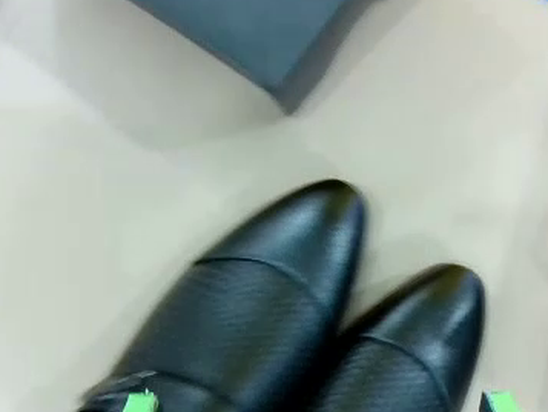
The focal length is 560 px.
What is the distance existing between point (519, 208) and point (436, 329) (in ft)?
0.38

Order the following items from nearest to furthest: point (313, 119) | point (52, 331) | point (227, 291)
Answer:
point (227, 291)
point (52, 331)
point (313, 119)

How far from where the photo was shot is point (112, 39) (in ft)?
1.15

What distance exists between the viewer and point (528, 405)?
29.5cm

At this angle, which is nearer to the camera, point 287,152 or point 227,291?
point 227,291

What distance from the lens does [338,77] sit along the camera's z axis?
348 mm

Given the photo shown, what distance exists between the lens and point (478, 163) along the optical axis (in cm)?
33.5

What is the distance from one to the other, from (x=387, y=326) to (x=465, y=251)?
3.38 inches

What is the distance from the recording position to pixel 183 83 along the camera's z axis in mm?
344

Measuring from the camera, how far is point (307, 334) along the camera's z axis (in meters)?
0.26

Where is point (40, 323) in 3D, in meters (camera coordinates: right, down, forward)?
(-0.138, 0.066, 0.304)

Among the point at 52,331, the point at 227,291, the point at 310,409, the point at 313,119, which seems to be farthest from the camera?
the point at 313,119

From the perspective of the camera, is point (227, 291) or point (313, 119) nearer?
point (227, 291)

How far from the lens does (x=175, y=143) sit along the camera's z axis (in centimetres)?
33.3

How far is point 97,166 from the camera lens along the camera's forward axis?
0.33 meters

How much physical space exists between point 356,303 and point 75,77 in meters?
0.23

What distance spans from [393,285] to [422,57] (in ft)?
0.50

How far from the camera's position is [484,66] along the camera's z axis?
1.163 ft

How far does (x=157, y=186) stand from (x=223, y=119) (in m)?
0.06

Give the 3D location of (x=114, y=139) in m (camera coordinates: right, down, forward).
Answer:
(-0.098, -0.042, 0.333)

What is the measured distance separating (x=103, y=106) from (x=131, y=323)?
13.6cm

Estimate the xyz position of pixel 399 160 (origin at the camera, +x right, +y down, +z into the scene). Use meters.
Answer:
(0.076, -0.028, 0.334)
